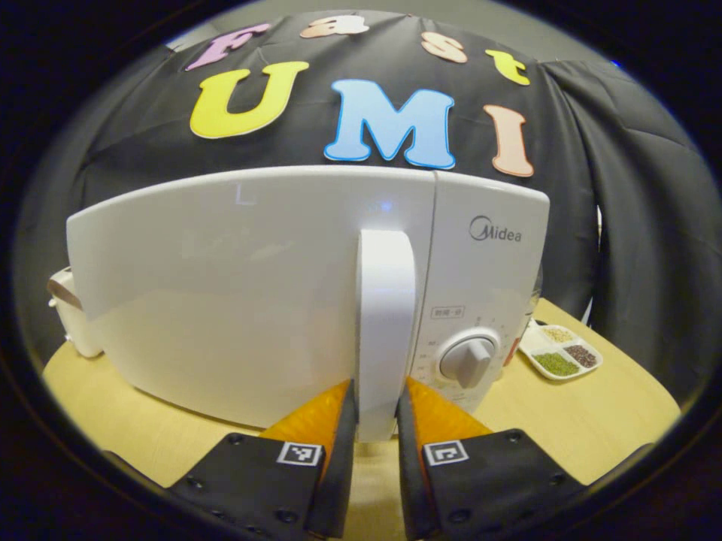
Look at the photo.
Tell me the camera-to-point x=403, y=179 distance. 0.104 m.
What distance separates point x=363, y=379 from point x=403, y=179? 0.108 m.
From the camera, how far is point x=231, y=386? 0.149 m.
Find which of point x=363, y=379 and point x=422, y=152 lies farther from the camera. Point x=422, y=152.
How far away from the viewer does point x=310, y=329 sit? 0.129 m.
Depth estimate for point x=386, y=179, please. 0.104 m.
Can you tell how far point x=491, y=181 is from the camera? 0.106 m.
